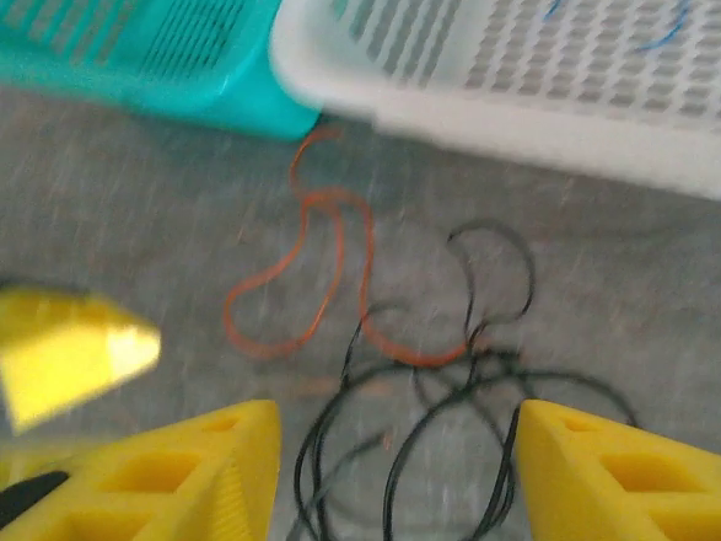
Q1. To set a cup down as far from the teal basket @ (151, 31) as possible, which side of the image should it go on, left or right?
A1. right

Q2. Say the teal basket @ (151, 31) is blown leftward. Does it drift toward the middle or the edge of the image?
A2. the edge

